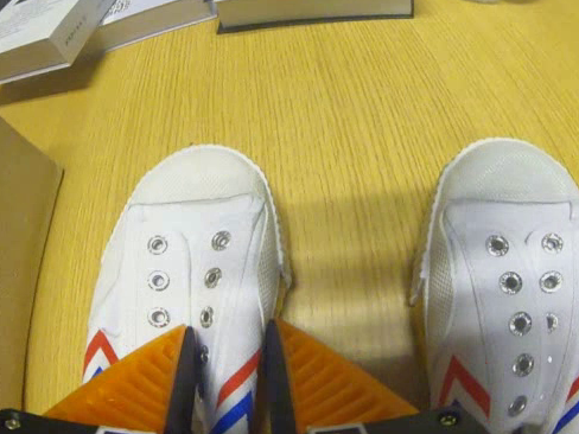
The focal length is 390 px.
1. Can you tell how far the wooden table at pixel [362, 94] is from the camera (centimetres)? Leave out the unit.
23.4
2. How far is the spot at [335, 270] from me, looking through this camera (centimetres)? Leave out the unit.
18.8
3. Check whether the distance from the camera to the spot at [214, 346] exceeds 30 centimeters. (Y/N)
N
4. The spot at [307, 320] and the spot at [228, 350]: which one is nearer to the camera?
spot at [228, 350]
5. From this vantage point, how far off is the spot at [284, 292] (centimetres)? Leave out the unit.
18.1
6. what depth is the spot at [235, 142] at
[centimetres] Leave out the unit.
23.4
